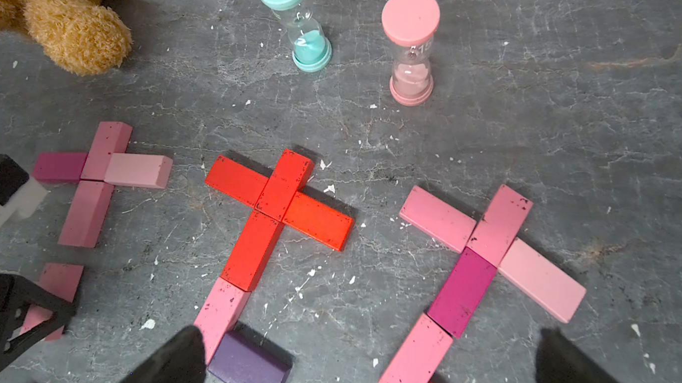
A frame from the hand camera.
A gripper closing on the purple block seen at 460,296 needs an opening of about 1.2 in.
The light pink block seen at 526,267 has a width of 1.2 in.
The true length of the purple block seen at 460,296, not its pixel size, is 2.3 in.
